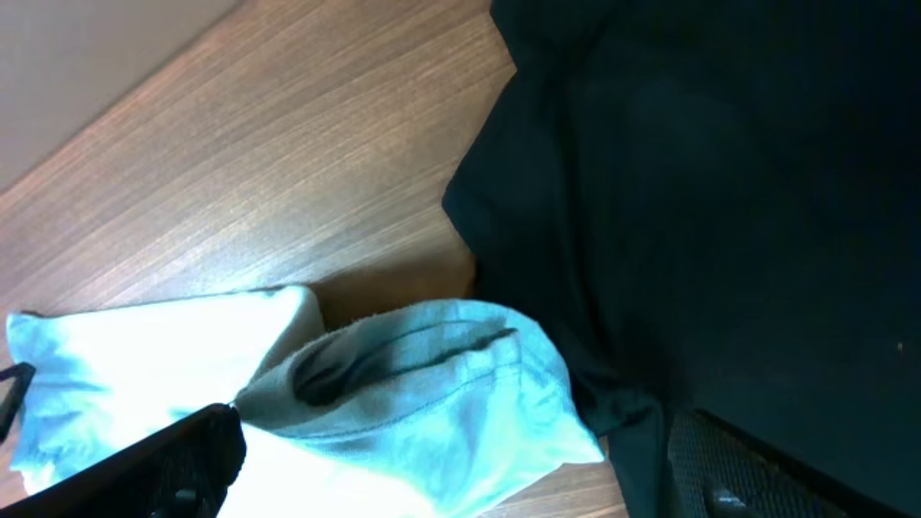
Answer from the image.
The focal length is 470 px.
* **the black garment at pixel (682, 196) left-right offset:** Right: 16 cm
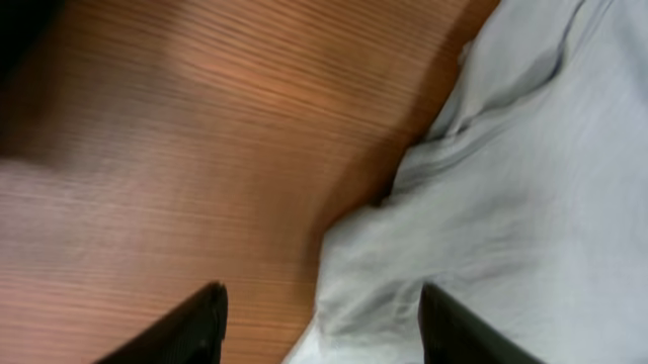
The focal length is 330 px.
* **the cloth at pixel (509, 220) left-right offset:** Right: 12 cm
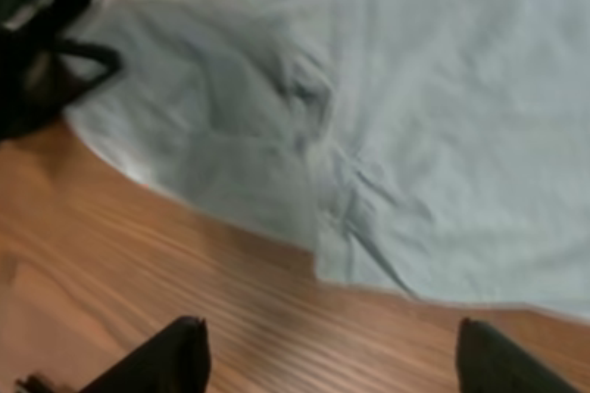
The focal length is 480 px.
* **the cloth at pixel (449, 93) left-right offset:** Right: 7 cm
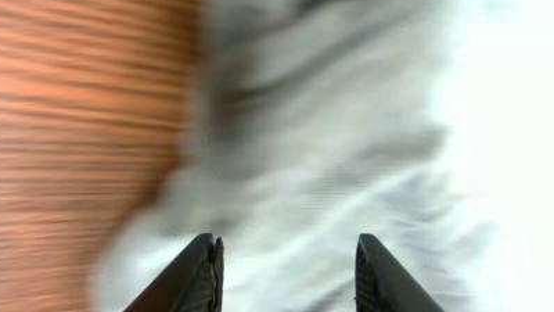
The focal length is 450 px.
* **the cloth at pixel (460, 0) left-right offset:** Right: 5 cm
